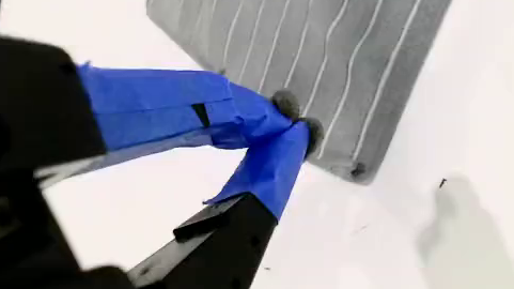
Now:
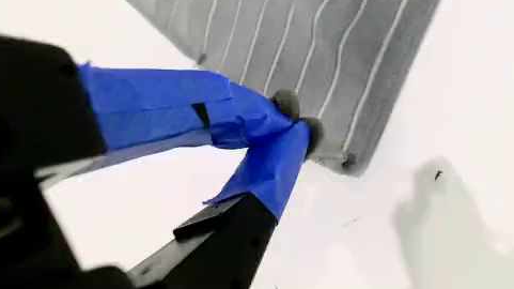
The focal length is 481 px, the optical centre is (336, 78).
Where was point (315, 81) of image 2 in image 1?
[327, 95]
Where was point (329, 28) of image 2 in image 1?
[340, 44]
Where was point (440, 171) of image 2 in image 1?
[445, 180]
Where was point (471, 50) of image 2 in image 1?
[473, 64]
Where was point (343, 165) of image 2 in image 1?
[352, 173]
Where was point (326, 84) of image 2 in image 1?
[337, 97]
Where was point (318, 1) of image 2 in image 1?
[331, 19]
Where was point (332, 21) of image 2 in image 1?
[343, 38]
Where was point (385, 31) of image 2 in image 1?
[392, 47]
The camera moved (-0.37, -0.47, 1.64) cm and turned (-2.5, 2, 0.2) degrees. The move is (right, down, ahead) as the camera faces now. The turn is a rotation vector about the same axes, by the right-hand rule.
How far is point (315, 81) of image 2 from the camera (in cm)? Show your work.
In image 1: (327, 95)
Lens distortion: small
With the camera's turn undone = (327, 95) rotated by (2.5, -2, -0.2) degrees = (310, 74)
Shift in y = 74 - 81 = -7 px, too small to triangulate
Depth by eye: about 28.1 cm
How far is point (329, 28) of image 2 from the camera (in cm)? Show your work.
In image 1: (340, 44)
Lens distortion: small
With the camera's turn undone = (340, 44) rotated by (2.5, -2, -0.2) degrees = (323, 23)
Shift in x = 323 - 329 = -6 px, too small to triangulate
Depth by eye: about 27.3 cm
